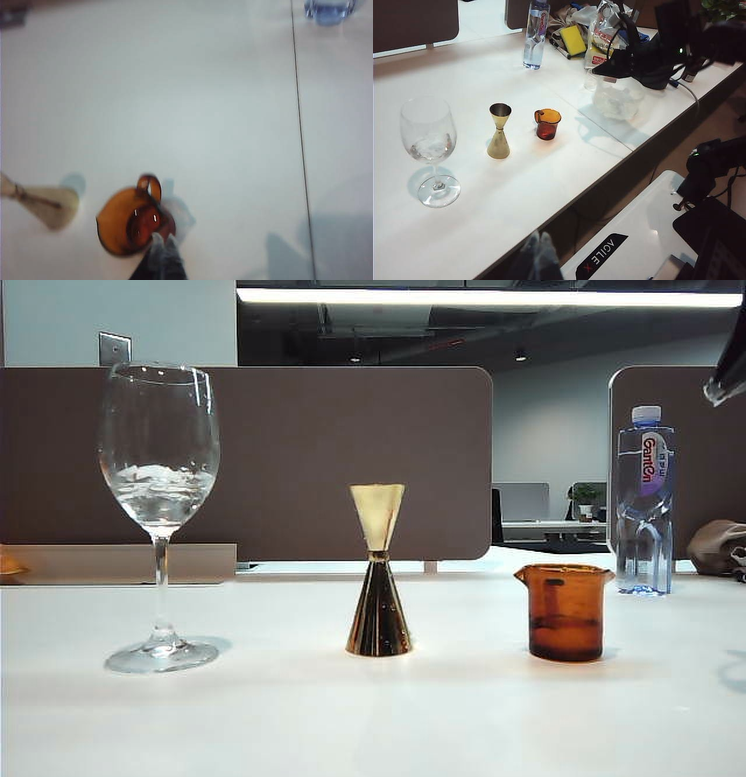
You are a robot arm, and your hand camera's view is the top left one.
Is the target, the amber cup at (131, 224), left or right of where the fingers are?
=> From what I can see, left.
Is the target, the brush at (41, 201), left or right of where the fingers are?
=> From what I can see, left.
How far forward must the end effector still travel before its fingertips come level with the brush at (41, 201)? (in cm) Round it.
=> 15 centimetres in the pointing direction.
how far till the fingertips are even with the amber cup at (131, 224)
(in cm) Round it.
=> Looks like 13 centimetres.
